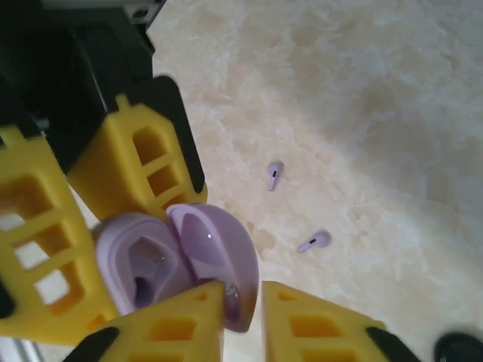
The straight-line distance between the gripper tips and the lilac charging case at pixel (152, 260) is 31 mm.
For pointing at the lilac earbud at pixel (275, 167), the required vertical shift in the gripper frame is down.
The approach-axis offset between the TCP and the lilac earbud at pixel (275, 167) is 245 mm.
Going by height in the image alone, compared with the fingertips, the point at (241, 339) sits lower.
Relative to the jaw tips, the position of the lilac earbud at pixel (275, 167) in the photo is higher.
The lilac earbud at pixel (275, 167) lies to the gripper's right.
